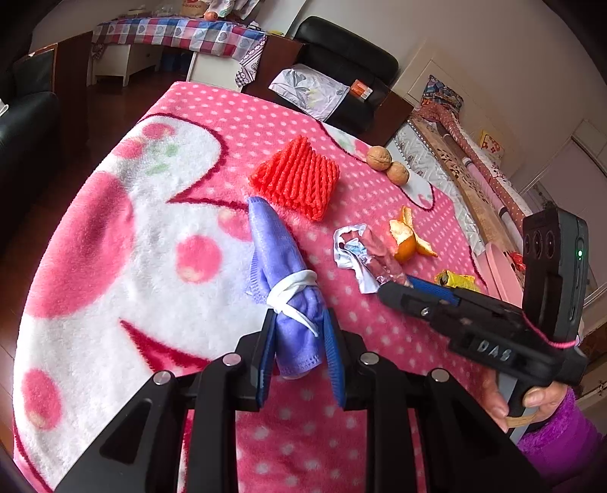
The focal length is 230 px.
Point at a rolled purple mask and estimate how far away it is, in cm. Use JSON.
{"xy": [281, 265], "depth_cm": 12.1}
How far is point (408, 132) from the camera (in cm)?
111.7
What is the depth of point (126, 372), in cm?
7.8
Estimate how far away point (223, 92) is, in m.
0.234
